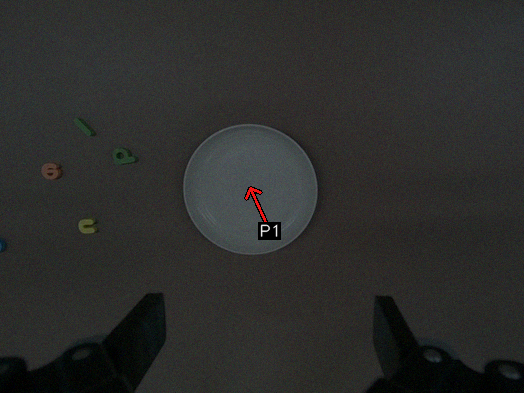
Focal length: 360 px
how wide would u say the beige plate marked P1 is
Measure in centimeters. 20.0 centimetres
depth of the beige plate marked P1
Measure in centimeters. 54.5 centimetres
